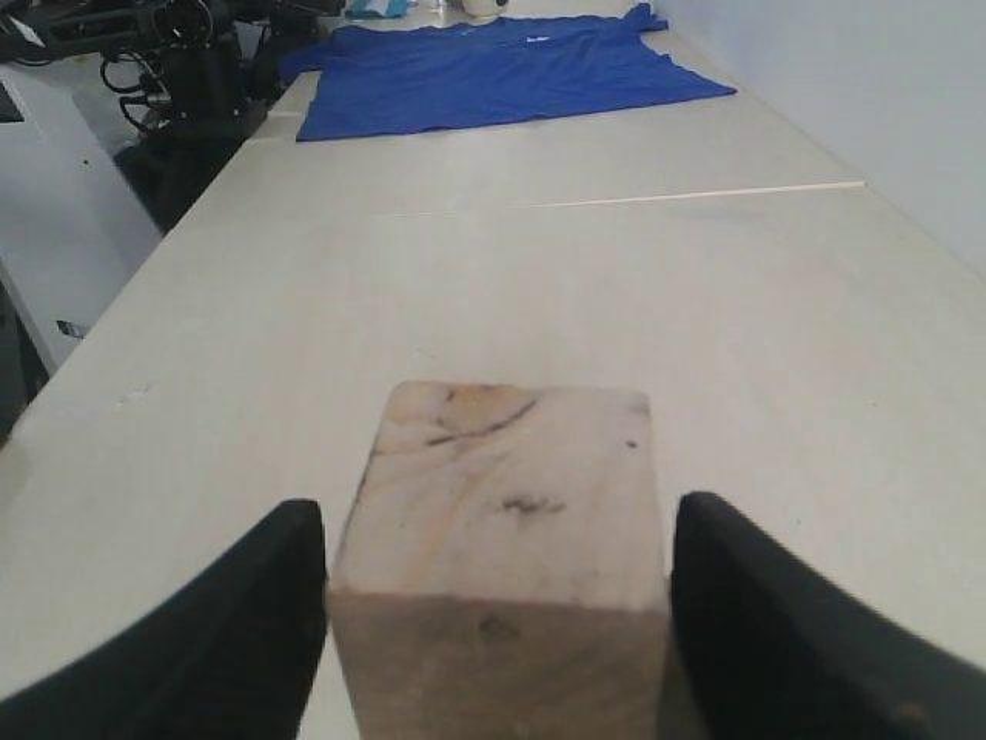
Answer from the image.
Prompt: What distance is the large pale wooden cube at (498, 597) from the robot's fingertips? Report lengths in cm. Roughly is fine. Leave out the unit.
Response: 4

